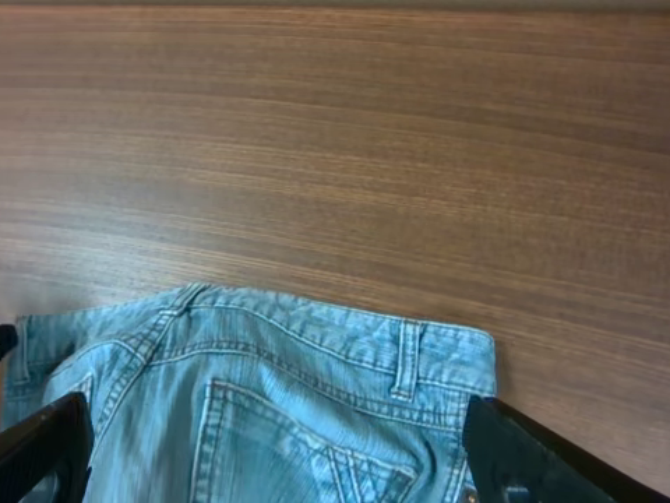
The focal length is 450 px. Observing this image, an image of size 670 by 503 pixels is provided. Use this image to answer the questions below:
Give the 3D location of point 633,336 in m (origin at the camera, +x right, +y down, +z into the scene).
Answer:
(0.179, 0.051, 0.293)

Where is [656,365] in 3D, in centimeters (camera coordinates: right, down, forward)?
(18.9, 6.7, 28.7)

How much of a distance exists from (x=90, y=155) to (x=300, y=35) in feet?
0.694

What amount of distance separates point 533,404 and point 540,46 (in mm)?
260

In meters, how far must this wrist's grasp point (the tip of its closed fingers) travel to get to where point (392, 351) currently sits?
0.205

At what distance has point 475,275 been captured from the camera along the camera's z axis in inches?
12.29

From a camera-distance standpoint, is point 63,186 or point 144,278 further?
point 63,186

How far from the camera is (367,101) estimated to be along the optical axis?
1.183ft

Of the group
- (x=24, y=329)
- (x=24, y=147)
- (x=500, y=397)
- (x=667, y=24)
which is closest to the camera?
(x=500, y=397)

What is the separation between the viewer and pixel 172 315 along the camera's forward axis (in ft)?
0.987

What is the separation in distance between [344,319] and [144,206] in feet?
0.615

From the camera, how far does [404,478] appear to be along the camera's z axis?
0.265 m

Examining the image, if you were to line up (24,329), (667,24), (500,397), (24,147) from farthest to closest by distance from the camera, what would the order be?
(24,147), (667,24), (24,329), (500,397)

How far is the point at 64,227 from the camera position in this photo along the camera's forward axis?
35.9 centimetres

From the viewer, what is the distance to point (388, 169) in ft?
1.121

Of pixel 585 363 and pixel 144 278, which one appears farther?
pixel 144 278

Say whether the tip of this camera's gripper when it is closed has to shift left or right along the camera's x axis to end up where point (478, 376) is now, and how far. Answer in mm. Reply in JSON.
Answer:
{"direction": "right", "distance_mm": 94}

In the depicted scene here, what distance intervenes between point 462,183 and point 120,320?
26.8cm

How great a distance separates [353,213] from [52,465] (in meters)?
0.276

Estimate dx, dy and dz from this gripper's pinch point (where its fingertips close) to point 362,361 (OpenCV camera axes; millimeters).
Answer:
(27, 35, 197)

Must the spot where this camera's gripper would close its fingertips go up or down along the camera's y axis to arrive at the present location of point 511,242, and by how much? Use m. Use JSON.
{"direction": "up", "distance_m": 0.041}

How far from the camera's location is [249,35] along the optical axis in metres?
0.394

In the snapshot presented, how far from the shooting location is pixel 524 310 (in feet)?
0.994

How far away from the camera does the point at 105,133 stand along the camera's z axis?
0.382 metres

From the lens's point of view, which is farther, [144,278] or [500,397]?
[144,278]

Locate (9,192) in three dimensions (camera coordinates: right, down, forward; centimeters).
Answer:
(-29.2, -5.3, 37.6)

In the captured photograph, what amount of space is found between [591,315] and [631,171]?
0.341ft
